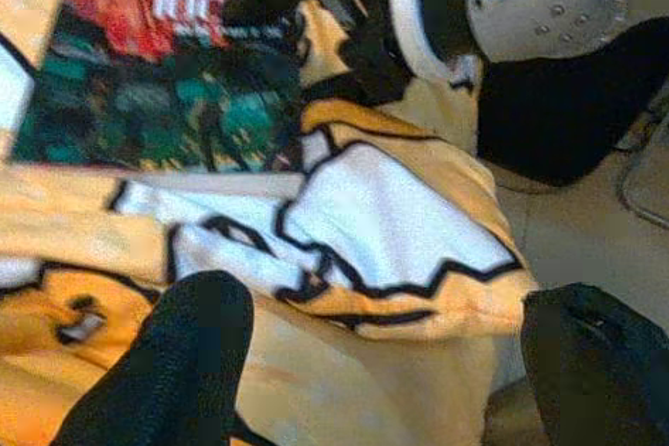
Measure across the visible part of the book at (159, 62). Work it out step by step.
True size: about 13.0 cm
Edge pixels: (45, 54), (297, 73)
Apparent size = sqrt((297 - 45)^2 + (73 - 54)^2) = 253 px
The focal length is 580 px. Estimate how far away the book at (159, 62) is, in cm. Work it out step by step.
Distance = focal length * true size / apparent size = 580 * 13.0 / 253 = 29.8 cm
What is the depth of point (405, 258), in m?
0.253
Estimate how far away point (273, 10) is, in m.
0.332
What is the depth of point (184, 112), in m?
0.285
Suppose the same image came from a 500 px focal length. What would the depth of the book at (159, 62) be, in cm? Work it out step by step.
Distance = focal length * true size / apparent size = 500 * 13.0 / 253 = 25.7 cm
